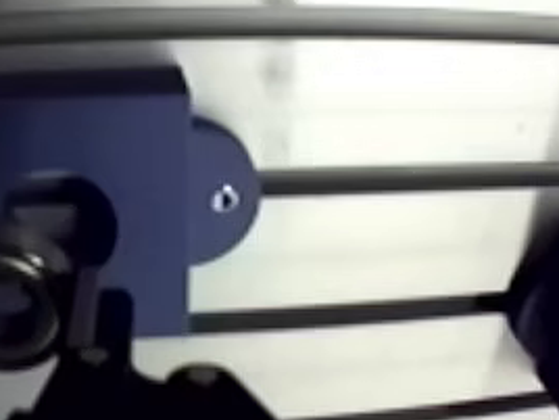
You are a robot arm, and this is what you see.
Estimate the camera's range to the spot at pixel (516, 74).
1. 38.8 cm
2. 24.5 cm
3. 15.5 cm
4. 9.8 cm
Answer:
2
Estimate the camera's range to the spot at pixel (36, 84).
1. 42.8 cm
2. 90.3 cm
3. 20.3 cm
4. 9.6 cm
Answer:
3
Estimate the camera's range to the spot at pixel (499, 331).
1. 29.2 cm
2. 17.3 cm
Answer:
1
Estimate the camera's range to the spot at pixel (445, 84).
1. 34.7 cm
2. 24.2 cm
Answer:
2
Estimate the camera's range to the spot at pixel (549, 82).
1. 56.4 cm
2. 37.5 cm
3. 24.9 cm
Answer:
3
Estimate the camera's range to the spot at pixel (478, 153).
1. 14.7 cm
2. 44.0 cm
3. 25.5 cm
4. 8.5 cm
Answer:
3
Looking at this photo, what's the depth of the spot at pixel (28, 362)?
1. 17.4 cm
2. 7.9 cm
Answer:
1
